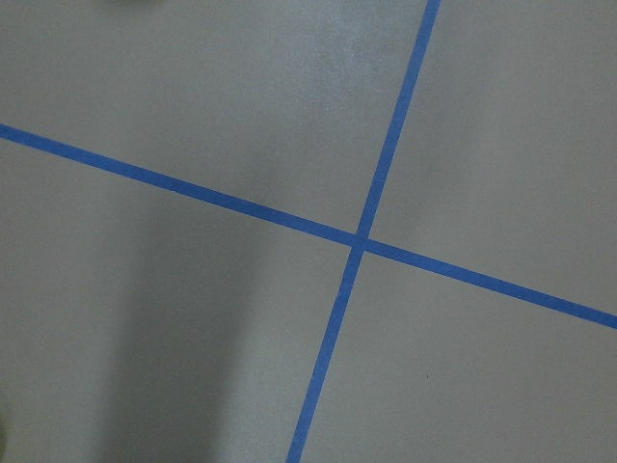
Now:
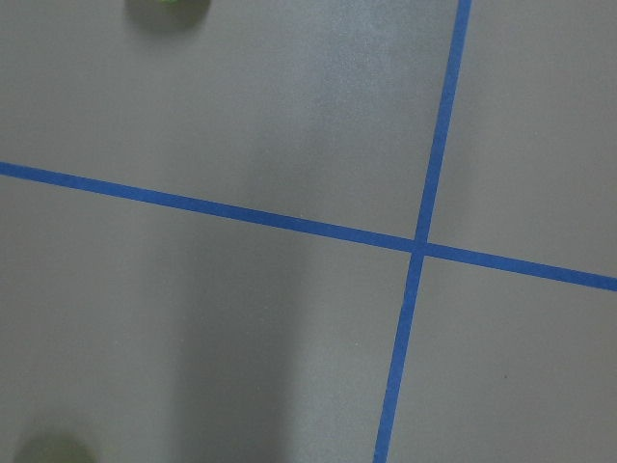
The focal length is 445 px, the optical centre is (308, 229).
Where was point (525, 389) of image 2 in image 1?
[445, 389]
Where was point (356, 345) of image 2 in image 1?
[287, 332]
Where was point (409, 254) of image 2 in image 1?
[349, 247]
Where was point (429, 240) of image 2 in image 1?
[370, 237]
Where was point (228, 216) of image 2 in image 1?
[173, 189]
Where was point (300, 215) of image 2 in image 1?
[246, 197]
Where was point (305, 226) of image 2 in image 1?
[250, 208]
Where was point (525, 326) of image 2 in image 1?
[452, 329]
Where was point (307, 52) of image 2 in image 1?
[272, 35]
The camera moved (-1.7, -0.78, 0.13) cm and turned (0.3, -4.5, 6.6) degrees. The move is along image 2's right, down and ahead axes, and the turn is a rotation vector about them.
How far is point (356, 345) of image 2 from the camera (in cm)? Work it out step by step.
Same point in image 1: (287, 332)
Lens distortion: small
With the camera's turn undone = (287, 332) rotated by (-0.3, 4.5, -6.6) degrees = (334, 334)
Disparity in x = 334 − 356 = -22 px
Pixels from centre = 334 − 308 = 26 px
Depth = (focal length × move right − pixels from centre × move ahead) / disparity = (445 × (-1.7) − 26 × 0.13) / (-22) = (-756.5 − 3.38) / (-22) = -759.88 / (-22) = 34.5 cm
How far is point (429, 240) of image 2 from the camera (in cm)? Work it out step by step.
Same point in image 1: (370, 237)
Lens distortion: small
With the camera's turn undone = (370, 237) rotated by (-0.3, 4.5, -6.6) degrees = (407, 230)
Disparity in x = 407 − 429 = -22 px
Pixels from centre = 407 − 308 = 99 px
Depth = (focal length × move right − pixels from centre × move ahead) / disparity = (445 × (-1.7) − 99 × 0.13) / (-22) = (-756.5 − 12.87) / (-22) = -769.37 / (-22) = 35.0 cm
